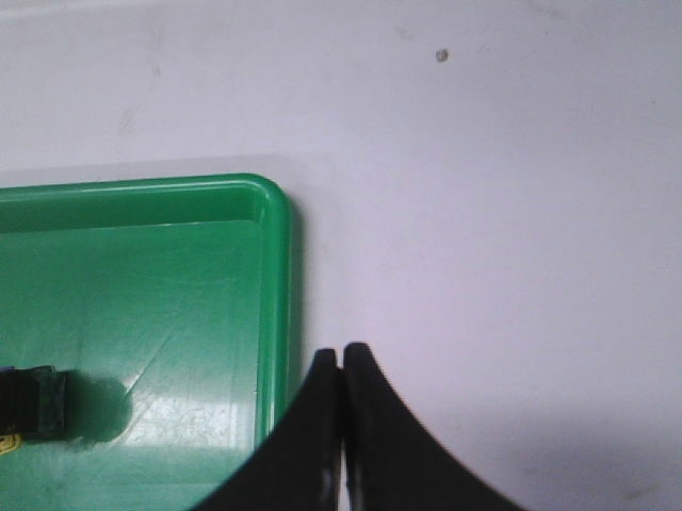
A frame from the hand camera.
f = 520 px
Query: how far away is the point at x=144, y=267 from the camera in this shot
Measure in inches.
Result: 12.9 inches.
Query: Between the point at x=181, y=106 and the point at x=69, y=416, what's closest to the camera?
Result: The point at x=69, y=416.
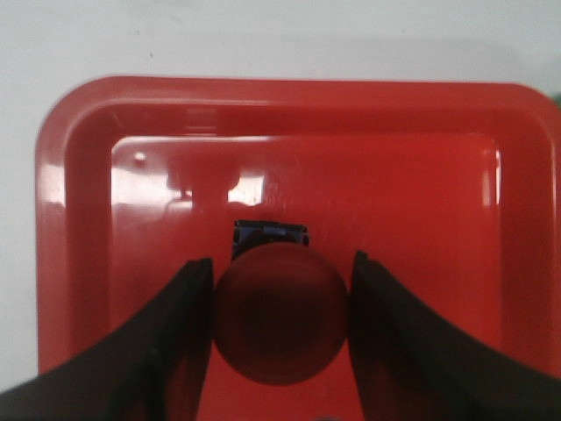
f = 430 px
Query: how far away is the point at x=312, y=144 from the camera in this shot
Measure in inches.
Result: 9.2 inches.
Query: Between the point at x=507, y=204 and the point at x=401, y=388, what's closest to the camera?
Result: The point at x=401, y=388.
